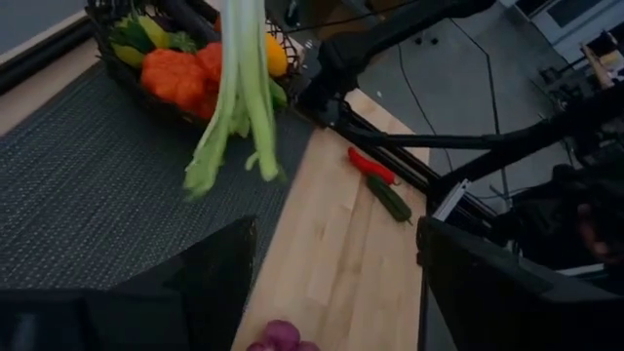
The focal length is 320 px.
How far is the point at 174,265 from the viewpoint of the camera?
69mm

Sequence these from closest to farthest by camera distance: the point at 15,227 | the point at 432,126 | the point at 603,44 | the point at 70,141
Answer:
the point at 15,227
the point at 70,141
the point at 432,126
the point at 603,44

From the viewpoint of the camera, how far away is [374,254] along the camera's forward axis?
1.971 ft

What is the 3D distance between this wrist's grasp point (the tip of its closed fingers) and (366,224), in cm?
52.6

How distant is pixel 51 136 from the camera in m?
0.39

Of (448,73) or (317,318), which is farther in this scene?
(448,73)

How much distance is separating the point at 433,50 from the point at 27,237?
372.2 cm

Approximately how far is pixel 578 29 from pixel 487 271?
6.64 m

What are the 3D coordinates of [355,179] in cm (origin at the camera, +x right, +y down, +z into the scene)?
(8.6, 0.3, 66.1)

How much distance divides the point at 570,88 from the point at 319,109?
5705mm

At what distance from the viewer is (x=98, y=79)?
45.8 centimetres

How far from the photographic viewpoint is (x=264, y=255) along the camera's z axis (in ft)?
1.58

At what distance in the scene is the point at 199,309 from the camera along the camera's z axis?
0.06 meters

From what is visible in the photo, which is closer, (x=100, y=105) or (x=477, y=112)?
(x=100, y=105)

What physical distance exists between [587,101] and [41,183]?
31.32 inches

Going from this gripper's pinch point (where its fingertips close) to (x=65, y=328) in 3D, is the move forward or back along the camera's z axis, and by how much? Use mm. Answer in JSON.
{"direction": "back", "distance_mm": 75}

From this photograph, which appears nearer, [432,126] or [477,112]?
[432,126]

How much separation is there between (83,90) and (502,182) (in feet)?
11.09

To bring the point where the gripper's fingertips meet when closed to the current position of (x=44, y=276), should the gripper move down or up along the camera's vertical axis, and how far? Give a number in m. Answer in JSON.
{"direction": "down", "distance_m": 0.086}

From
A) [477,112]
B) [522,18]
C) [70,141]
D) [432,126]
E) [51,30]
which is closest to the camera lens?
[70,141]

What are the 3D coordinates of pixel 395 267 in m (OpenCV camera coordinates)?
(0.159, 0.174, 0.615)

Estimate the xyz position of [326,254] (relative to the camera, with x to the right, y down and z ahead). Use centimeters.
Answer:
(2.1, 13.1, 54.1)

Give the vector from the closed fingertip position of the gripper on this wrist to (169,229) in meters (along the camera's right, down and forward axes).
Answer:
(-0.205, 0.050, 0.313)

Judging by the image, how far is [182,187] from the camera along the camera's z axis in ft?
1.50

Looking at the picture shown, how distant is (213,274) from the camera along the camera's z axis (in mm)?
69

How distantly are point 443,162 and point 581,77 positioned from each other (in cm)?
384.1

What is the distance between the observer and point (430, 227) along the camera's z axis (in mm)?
100
